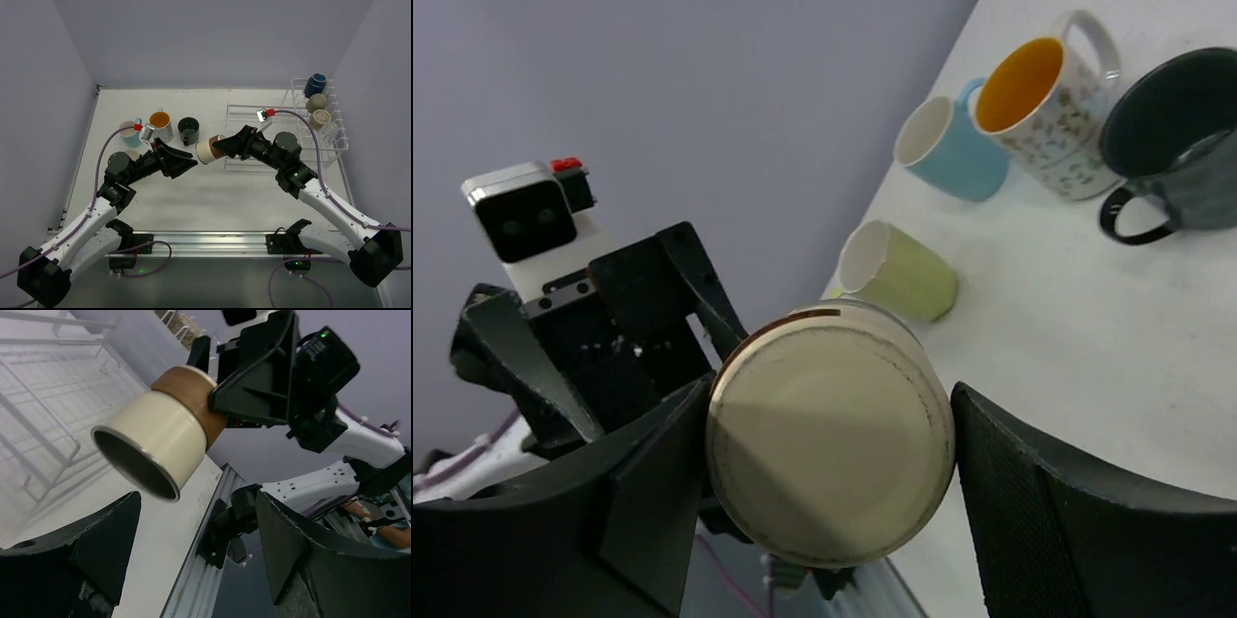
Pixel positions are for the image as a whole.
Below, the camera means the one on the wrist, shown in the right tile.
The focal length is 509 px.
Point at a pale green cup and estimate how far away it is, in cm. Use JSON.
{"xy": [902, 273], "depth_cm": 48.9}
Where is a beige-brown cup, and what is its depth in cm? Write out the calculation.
Pixel: (828, 451)
Edges: (771, 322), (886, 554)
Size in the image = √((886 - 771)² + (554 - 322)²) = 259 px
True size ≈ 6.5 cm
Distance from the camera = focal length · true size / size in the image = 509 · 6.5 / 259 = 12.8 cm
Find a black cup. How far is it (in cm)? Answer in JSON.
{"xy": [1172, 136], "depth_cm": 36.7}
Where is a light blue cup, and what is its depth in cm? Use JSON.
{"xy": [960, 148], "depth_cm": 50.1}
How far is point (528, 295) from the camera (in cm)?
25.9
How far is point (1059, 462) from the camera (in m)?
0.08
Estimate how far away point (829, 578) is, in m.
0.52
